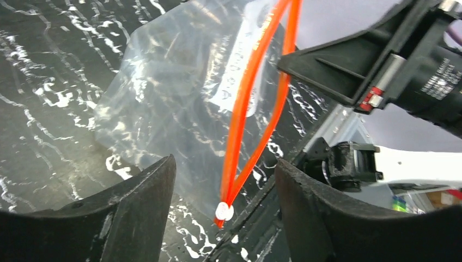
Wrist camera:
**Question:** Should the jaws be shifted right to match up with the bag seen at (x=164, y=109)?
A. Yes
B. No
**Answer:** B. No

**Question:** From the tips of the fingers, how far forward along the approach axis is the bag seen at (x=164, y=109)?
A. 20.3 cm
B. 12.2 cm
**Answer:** A. 20.3 cm

